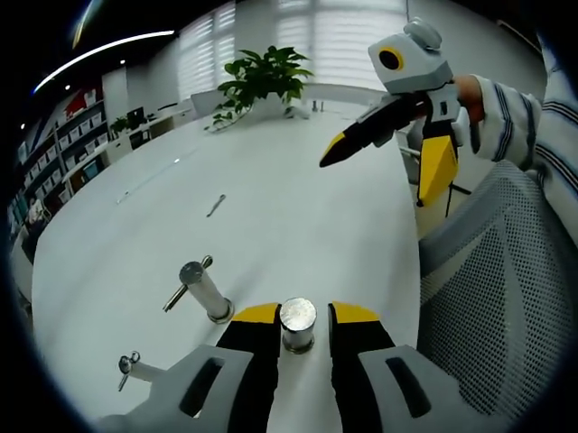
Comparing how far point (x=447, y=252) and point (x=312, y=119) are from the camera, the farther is point (x=312, y=119).
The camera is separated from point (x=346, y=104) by 138.8 cm.
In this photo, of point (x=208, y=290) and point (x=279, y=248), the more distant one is point (x=279, y=248).
